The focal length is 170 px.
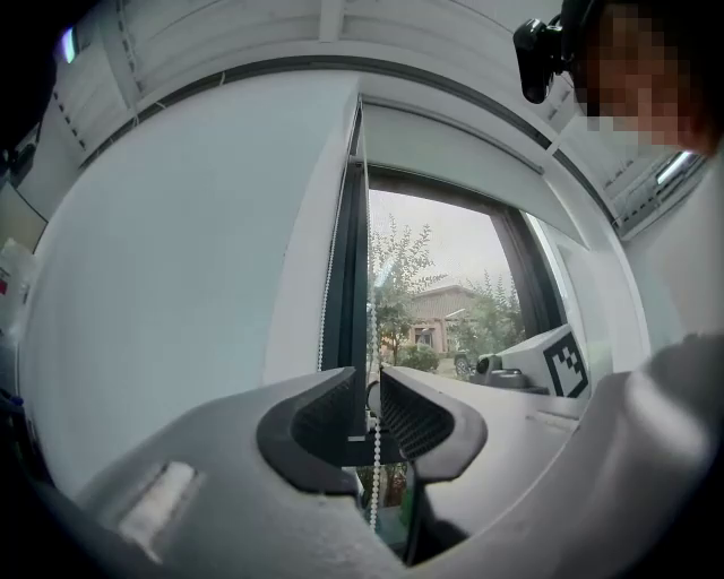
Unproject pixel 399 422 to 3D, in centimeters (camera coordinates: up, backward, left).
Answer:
(-7.8, -8.2, -2.2)

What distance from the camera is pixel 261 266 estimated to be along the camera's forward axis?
82mm

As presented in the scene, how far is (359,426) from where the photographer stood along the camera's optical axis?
26.9cm

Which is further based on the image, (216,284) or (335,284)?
(335,284)

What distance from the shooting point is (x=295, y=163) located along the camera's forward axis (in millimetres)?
116

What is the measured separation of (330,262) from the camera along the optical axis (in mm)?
335

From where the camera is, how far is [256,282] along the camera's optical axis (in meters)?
0.079

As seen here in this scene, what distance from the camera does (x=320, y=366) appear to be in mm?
263

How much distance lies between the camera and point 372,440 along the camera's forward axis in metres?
0.265

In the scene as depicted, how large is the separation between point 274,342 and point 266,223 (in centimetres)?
6.9

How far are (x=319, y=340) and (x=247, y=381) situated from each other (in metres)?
0.214

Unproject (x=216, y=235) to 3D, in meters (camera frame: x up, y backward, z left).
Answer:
(0.032, -0.086, 0.091)

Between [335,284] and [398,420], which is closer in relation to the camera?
[398,420]

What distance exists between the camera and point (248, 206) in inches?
3.77

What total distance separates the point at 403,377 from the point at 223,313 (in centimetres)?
10.3

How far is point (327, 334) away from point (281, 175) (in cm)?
24.5

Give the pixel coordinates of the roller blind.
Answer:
(453, 140)

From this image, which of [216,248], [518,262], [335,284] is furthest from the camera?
[518,262]
